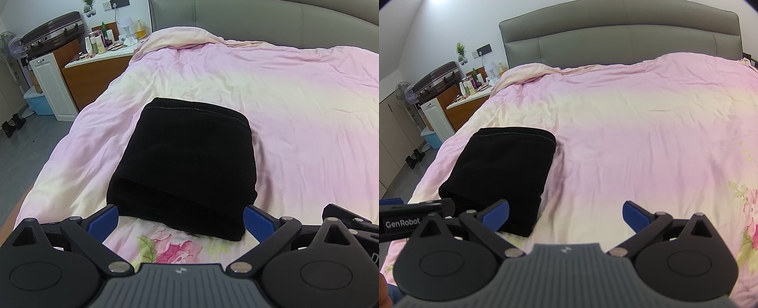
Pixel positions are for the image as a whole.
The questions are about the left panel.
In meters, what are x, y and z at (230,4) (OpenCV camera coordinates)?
(0.267, -0.943, 1.030)

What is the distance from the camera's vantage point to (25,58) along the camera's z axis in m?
1.563

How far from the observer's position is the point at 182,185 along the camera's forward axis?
330 millimetres

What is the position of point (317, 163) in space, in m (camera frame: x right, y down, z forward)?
(0.309, 0.022, 0.426)

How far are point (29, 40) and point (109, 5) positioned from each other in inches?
33.20

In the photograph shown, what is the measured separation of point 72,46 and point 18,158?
125.6cm

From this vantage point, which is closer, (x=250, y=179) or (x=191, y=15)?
(x=250, y=179)

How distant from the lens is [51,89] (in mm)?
1599

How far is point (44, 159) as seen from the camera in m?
1.501

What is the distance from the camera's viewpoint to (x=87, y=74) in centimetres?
142.1

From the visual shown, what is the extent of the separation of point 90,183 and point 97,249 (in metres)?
0.426

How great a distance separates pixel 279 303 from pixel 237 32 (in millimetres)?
1354

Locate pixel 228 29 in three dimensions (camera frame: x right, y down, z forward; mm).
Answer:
(256, -782, 1109)

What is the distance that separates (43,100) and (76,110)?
600mm

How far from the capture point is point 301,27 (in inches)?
37.15

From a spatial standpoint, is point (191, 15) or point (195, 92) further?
point (191, 15)

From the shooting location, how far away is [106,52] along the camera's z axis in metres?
1.378

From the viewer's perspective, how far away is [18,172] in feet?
4.713

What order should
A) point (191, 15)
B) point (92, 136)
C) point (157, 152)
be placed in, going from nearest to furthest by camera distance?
point (157, 152), point (92, 136), point (191, 15)

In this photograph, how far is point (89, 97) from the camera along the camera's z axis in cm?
157.9

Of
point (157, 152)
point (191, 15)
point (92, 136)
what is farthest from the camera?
point (191, 15)

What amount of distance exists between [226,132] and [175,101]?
153mm

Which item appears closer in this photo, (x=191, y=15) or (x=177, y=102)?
(x=177, y=102)
